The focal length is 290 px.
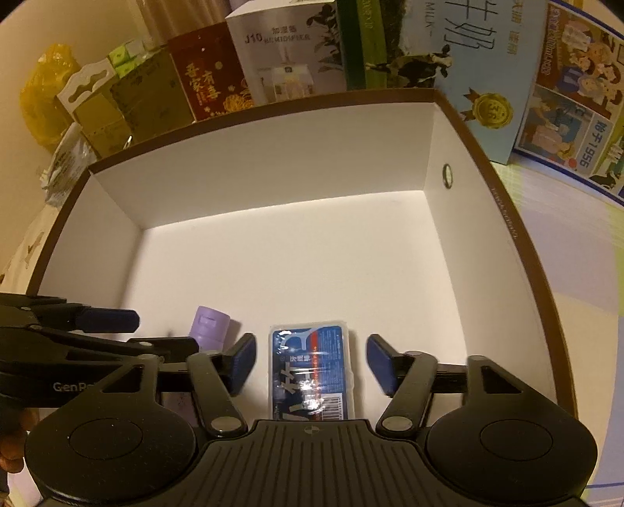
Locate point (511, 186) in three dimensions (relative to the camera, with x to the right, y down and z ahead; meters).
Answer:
(0.229, -0.095, 0.266)

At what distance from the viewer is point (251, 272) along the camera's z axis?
0.264 meters

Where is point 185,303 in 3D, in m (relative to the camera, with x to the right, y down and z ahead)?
(-0.120, 0.032, 0.260)

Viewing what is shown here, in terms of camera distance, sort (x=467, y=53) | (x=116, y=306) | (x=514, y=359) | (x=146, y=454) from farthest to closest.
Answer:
(x=116, y=306) → (x=467, y=53) → (x=514, y=359) → (x=146, y=454)

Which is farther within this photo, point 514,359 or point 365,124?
point 365,124

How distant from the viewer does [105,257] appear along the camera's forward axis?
0.829ft

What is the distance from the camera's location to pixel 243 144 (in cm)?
22.6

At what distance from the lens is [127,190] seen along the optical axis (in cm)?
25.7

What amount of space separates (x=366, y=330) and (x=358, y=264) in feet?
0.193

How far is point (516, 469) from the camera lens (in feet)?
0.116

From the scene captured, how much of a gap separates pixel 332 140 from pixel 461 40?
168 mm

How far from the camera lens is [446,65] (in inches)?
8.36

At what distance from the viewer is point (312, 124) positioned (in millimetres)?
211

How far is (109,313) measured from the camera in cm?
17.2

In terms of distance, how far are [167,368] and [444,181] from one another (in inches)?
8.90

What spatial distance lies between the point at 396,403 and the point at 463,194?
164 millimetres

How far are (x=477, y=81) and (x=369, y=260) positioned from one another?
21.8cm

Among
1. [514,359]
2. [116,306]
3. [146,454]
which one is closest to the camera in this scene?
[146,454]

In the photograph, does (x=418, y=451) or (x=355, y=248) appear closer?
(x=418, y=451)

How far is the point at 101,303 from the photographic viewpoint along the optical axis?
0.789ft

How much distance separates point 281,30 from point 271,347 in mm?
314

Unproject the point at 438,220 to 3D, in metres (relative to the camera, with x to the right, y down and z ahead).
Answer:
(0.114, -0.044, 0.243)

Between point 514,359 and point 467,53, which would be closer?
point 514,359
